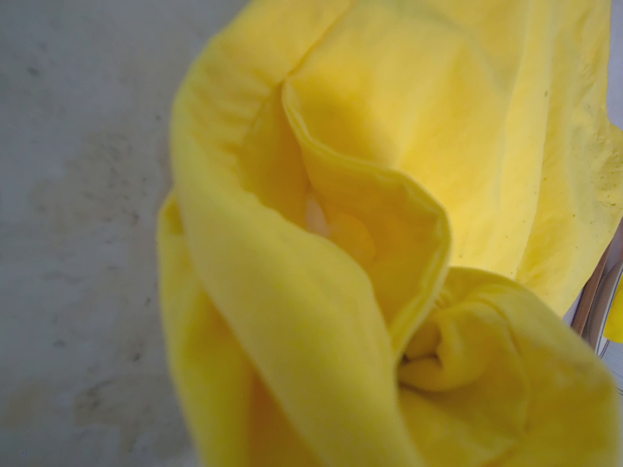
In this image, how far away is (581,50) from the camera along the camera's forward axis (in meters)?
0.171

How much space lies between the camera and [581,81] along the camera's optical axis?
7.03 inches

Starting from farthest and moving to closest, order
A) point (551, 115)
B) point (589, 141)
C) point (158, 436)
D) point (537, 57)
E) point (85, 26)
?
1. point (589, 141)
2. point (551, 115)
3. point (537, 57)
4. point (158, 436)
5. point (85, 26)

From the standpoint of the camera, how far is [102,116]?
63mm

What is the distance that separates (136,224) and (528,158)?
200mm

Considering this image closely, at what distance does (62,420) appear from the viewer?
0.069 metres

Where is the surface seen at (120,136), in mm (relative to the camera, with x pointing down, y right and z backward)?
(-22, -46, -65)

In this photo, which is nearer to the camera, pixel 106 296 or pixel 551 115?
pixel 106 296

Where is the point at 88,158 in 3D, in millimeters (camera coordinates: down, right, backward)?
(-16, -51, -63)

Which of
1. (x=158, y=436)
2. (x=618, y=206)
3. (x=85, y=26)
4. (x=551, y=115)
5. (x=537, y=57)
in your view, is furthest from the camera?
(x=618, y=206)

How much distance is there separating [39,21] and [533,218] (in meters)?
0.233

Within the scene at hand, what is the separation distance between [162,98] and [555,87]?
0.221m

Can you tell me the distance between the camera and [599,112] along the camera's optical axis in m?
0.200

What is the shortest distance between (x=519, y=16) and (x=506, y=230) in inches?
3.97

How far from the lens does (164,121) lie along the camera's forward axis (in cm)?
7.0

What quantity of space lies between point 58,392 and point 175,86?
0.255ft

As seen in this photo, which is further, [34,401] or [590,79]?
[590,79]

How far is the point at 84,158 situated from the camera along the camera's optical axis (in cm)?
6.2

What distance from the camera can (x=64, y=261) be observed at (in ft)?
0.209

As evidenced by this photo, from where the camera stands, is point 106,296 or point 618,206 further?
point 618,206

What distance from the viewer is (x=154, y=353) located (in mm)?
78

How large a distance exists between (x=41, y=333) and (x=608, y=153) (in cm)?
37.5

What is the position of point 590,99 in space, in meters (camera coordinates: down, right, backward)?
(-0.096, 0.212, -0.191)
